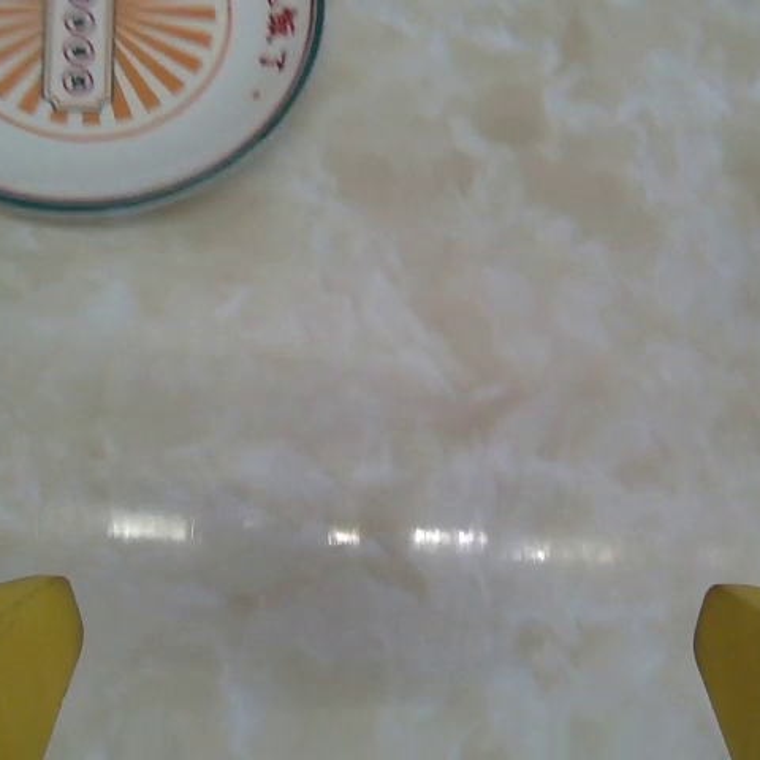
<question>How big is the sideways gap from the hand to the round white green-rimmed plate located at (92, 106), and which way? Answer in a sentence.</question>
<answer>To be in line with the round white green-rimmed plate located at (92, 106), the fingertips should slide 0.130 m left.</answer>
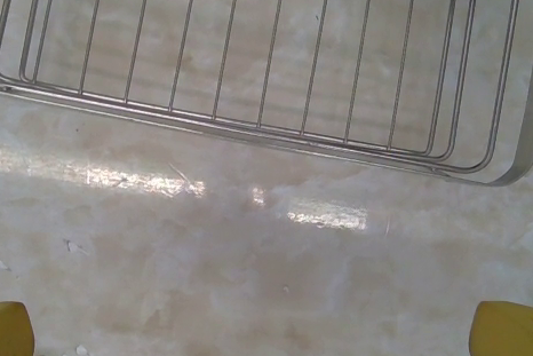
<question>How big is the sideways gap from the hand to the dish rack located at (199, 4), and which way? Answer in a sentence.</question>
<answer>To be in line with the dish rack located at (199, 4), the fingertips should slide 0.036 m left.</answer>
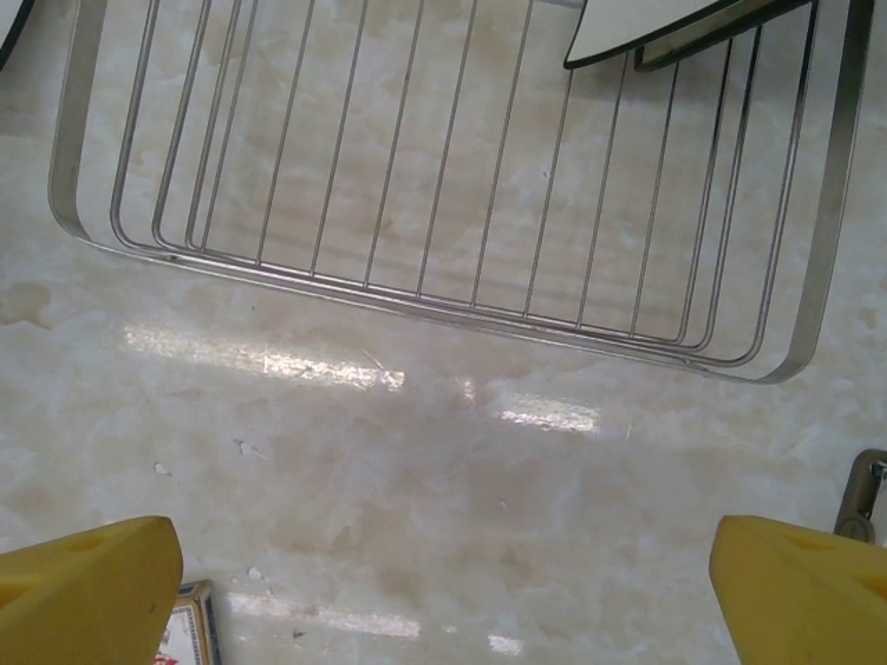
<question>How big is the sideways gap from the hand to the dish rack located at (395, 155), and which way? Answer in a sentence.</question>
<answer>To be in line with the dish rack located at (395, 155), the fingertips should slide 0.028 m left.</answer>
